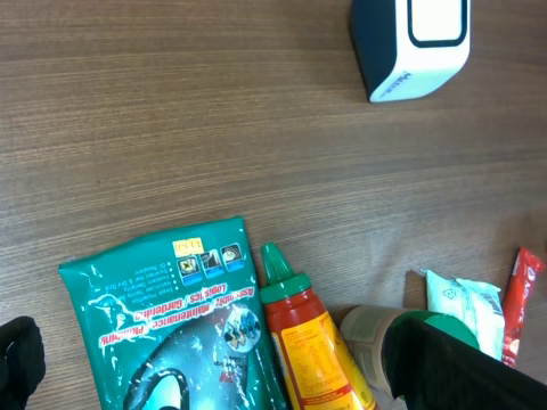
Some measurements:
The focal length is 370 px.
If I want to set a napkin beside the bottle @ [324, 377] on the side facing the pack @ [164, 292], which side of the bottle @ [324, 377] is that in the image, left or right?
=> left
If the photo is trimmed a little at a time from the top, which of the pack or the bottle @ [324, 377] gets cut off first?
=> the pack
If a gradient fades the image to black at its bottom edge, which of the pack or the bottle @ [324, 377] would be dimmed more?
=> the bottle
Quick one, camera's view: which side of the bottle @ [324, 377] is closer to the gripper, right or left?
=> left
